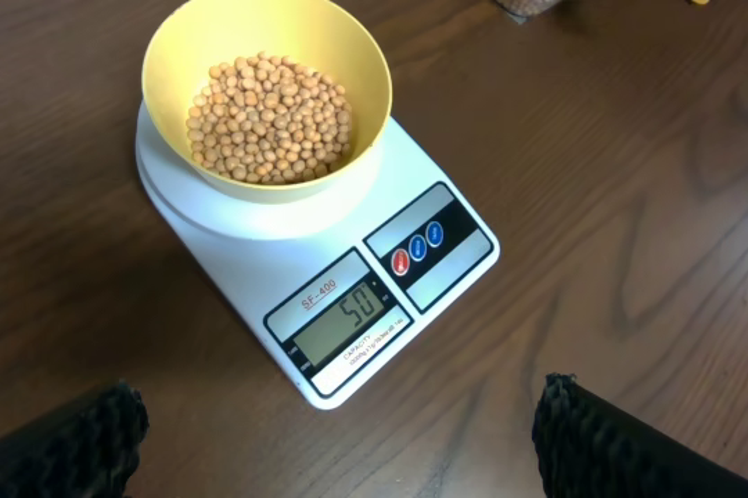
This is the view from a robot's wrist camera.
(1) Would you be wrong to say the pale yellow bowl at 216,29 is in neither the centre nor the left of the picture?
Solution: yes
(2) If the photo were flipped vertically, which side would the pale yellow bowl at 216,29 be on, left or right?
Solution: left
